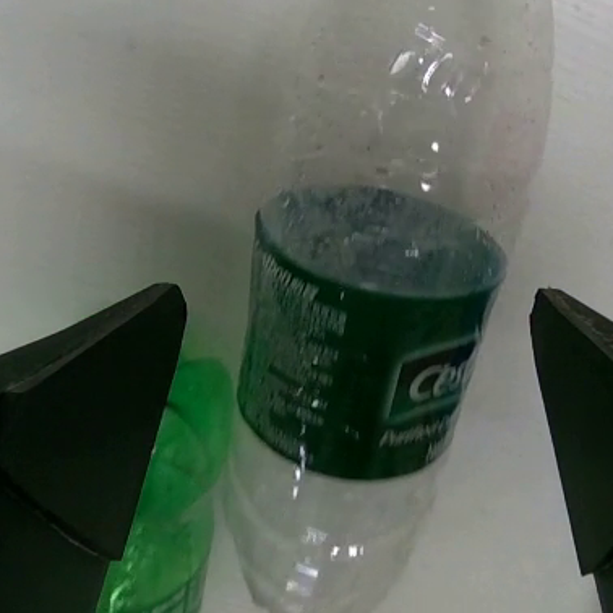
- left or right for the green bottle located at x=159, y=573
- left
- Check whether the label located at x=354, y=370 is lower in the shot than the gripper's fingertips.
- yes
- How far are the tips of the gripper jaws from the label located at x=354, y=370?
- about 1.6 cm
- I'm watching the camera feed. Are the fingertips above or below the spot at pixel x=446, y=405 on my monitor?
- above
